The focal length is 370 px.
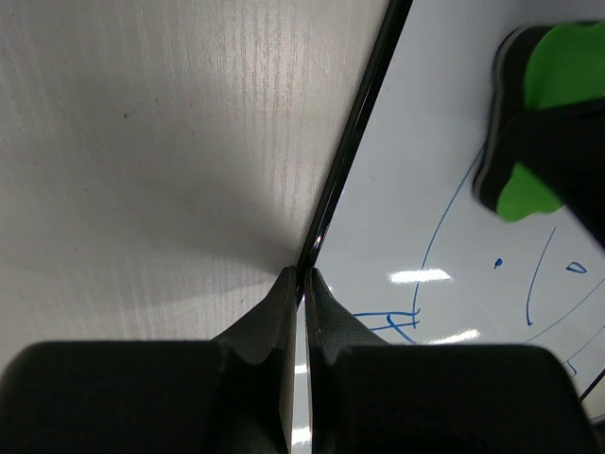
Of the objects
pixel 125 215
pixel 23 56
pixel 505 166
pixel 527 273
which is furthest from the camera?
pixel 527 273

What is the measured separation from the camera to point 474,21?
4.82 inches

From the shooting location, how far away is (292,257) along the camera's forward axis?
148mm

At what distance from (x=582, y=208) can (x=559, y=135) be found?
24mm

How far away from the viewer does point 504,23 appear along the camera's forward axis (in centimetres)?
12.5

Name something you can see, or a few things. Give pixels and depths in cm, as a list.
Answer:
- eraser (557, 76): 12.1 cm
- board (444, 122): 13.9 cm

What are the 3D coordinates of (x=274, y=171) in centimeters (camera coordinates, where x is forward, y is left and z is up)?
(12.8, 1.0, 2.1)

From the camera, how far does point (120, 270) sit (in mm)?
128

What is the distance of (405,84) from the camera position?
0.415ft

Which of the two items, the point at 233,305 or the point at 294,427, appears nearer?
the point at 233,305

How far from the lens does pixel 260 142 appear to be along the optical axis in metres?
0.121

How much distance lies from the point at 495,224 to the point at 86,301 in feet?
0.575

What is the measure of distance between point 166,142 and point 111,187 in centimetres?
2.2

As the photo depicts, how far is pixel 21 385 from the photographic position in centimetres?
3.2

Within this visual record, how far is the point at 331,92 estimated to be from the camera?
0.120m

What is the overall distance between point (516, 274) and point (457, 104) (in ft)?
0.359

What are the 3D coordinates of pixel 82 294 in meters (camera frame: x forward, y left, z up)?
(0.128, 0.078, -0.022)

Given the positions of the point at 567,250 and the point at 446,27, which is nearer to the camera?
the point at 446,27
